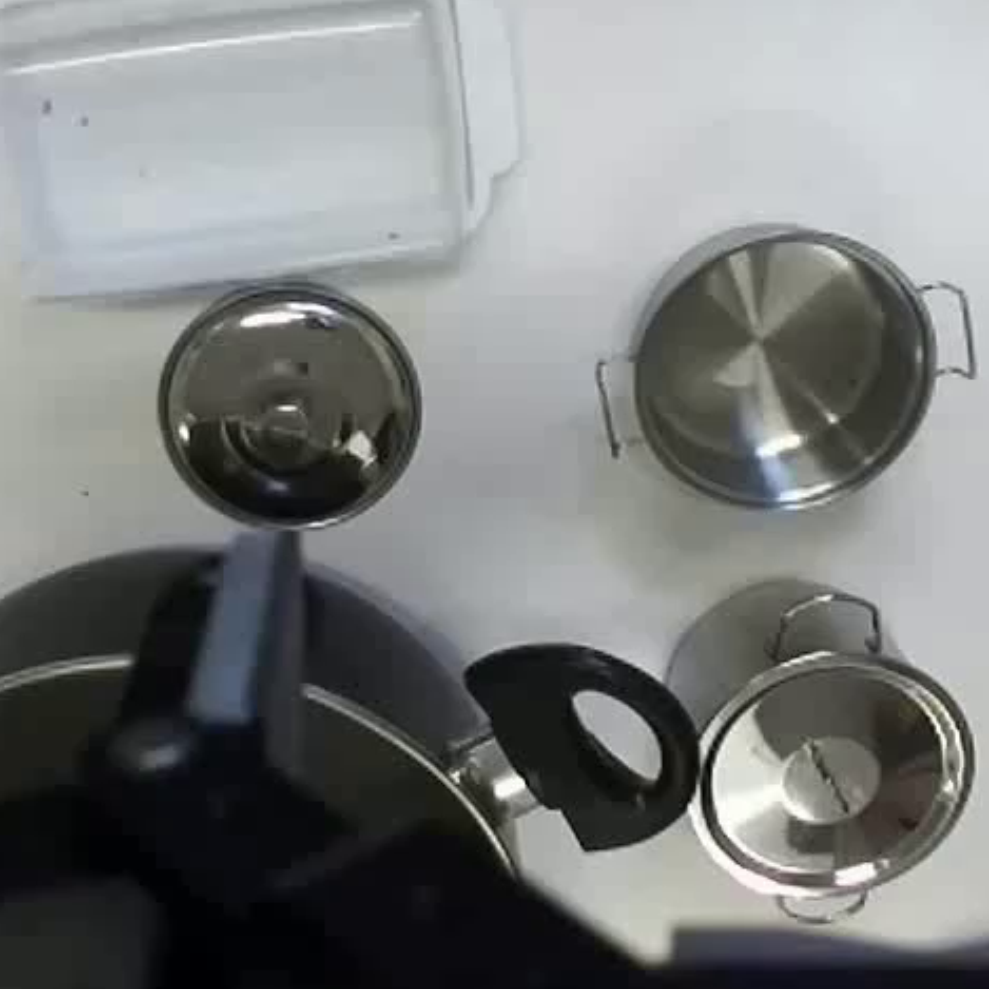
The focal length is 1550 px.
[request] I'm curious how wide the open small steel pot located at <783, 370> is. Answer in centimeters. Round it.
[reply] 10 cm
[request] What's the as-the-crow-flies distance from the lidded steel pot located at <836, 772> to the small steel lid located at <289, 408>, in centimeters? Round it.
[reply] 23 cm
